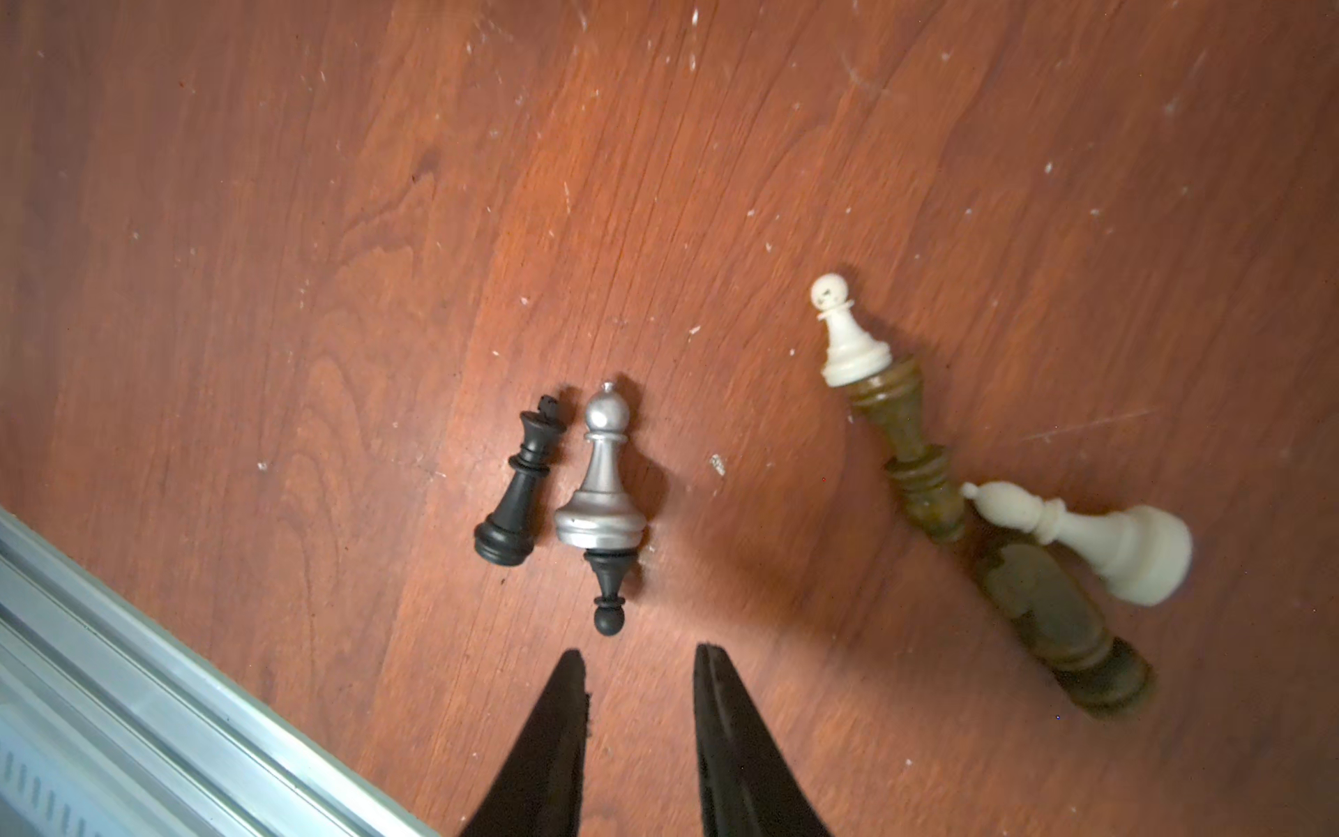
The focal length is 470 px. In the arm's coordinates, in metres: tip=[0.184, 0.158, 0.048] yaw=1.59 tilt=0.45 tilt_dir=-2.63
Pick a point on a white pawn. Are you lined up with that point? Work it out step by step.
White pawn: at (858, 356)
Going straight down, the gripper lands at: (685, 590)
Offset right in the picture ~ 0.042 m
Offset up in the picture ~ 0.062 m
Picture right, in the arm's axes = (cos(yaw), sin(yaw)) = (cos(1.59), sin(1.59)) = (-0.019, 1.000)
Picture up, in the arm's axes = (-sin(yaw), cos(yaw)) = (-1.000, -0.019)
Move = offset right * picture right + offset up * picture up = 0.042 * (-0.019, 1.000) + 0.062 * (-1.000, -0.019) = (-0.063, 0.041) m
New position = tip + move = (0.184, 0.158) + (-0.063, 0.041) = (0.121, 0.199) m
Length of the move = sqrt((-0.063)**2 + 0.041**2) = 0.075 m
Lined up (within 0.02 m)? 0.075 >= 0.02, so no
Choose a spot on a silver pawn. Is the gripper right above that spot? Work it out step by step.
Silver pawn: at (602, 524)
Going straight down, the gripper lands at: (685, 590)
Offset right in the picture ~ -0.020 m
Offset up in the picture ~ 0.021 m
Picture right, in the arm's axes = (cos(yaw), sin(yaw)) = (cos(1.59), sin(1.59)) = (-0.019, 1.000)
Picture up, in the arm's axes = (-sin(yaw), cos(yaw)) = (-1.000, -0.019)
Move = offset right * picture right + offset up * picture up = -0.020 * (-0.019, 1.000) + 0.021 * (-1.000, -0.019) = (-0.021, -0.020) m
New position = tip + move = (0.184, 0.158) + (-0.021, -0.020) = (0.163, 0.138) m
Length of the move = sqrt((-0.021)**2 + (-0.020)**2) = 0.029 m
Lined up (within 0.02 m)? 0.029 >= 0.02, so no
